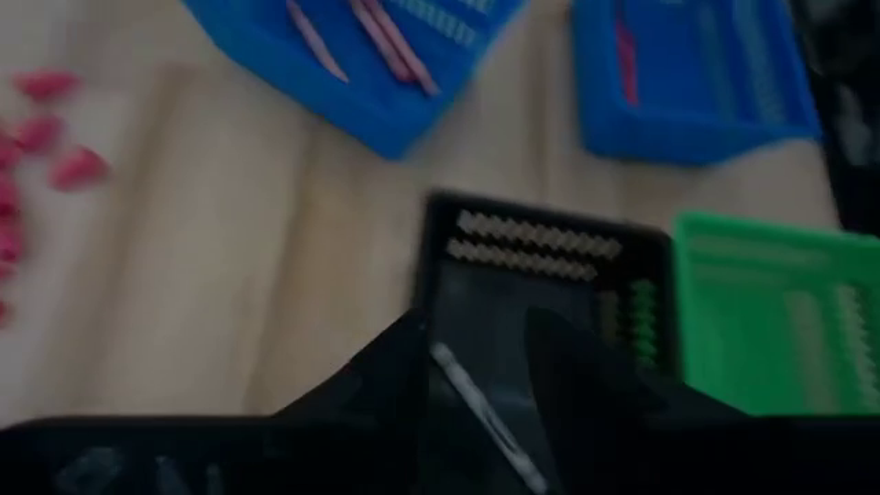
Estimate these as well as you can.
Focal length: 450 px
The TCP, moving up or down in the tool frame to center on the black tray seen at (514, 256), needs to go 2 centimeters down.
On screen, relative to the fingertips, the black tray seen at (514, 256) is higher.
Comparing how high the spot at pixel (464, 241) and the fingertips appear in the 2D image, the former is higher.
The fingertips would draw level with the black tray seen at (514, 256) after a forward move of 11 centimeters.
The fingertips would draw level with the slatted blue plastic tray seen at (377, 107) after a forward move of 11 centimeters.
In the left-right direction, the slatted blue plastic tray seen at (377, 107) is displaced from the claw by 4 centimeters to the left.
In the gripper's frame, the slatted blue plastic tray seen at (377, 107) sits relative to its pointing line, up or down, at 5 centimeters up.
